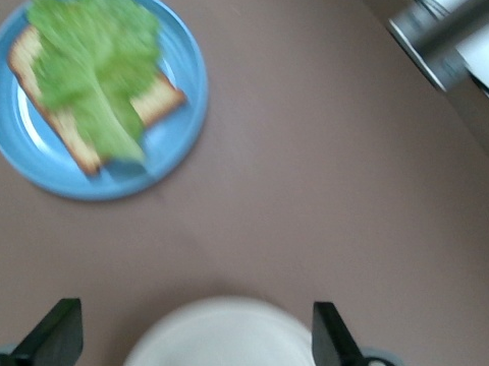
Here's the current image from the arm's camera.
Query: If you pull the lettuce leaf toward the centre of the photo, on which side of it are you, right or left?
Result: Right
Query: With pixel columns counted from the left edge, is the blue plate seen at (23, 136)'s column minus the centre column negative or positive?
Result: Negative
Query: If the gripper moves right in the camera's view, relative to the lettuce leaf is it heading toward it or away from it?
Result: Away from it
